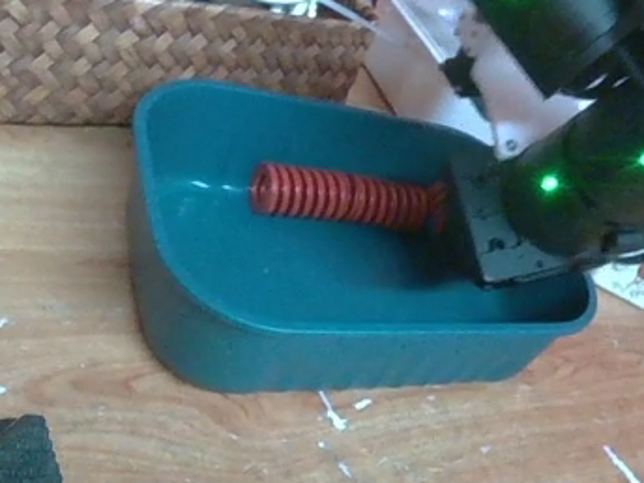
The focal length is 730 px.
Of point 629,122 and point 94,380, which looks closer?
point 629,122

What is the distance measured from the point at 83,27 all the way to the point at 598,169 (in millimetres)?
257

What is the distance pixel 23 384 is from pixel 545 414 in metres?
0.27

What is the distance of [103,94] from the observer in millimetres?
404

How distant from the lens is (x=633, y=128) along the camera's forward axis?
254 millimetres

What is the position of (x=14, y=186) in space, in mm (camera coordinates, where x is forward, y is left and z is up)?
(373, 150, 28)

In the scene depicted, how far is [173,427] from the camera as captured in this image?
31.4 centimetres

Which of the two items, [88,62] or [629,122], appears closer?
[629,122]

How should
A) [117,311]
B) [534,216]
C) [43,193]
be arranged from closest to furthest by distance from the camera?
[534,216] → [117,311] → [43,193]

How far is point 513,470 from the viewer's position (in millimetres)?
366

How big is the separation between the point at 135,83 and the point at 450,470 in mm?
261

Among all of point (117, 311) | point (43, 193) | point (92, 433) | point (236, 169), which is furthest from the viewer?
point (236, 169)

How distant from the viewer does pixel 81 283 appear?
0.35 metres

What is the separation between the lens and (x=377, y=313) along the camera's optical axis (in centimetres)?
40.6

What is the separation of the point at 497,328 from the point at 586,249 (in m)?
0.06

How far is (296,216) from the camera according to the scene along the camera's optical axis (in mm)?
430

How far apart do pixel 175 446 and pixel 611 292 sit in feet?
1.14

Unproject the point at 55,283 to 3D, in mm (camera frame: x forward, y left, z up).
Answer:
(342, 119, -18)

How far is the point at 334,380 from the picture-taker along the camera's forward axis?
345mm

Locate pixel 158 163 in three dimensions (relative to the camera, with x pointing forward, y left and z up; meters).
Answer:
(0.402, 0.087, 0.042)

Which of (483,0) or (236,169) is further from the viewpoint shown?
(236,169)

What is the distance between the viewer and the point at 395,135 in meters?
0.45

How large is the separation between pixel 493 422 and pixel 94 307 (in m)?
0.21
